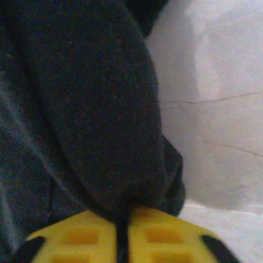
Prompt: I'm trying to aim at the t-shirt @ (105, 109) — tell me the sideways and up/down shift. (Unit: inches)
Response: left by 0.2, up by 1.9

Prompt: Camera-to-t-shirt @ (105, 109) range? (Unit: inches) Digits only.
Response: 2.9

